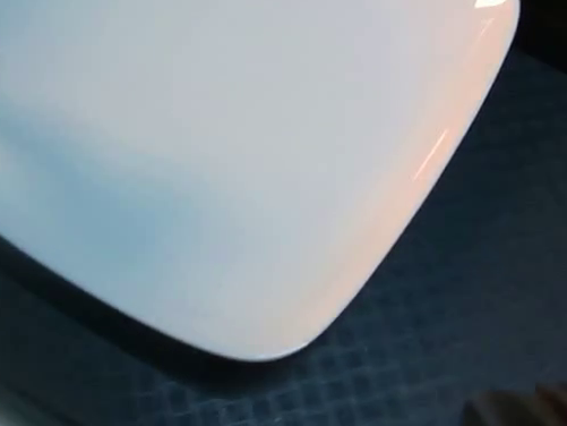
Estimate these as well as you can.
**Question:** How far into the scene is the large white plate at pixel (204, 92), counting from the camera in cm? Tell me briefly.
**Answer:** It's 45.5 centimeters away.

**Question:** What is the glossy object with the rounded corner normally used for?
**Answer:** It is normally used for serving or holding food.

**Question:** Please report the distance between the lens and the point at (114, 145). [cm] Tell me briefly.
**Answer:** 43.7 centimeters or so.

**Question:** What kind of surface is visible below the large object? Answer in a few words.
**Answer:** A dark surface with a grid pattern

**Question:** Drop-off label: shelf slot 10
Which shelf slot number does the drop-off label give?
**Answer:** The drop-off label gives shelf slot 10.

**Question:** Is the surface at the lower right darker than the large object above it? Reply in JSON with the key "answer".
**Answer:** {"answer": "yes"}

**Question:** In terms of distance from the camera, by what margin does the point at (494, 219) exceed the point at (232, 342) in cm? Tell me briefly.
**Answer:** Around 6.7 centimeters deeper.

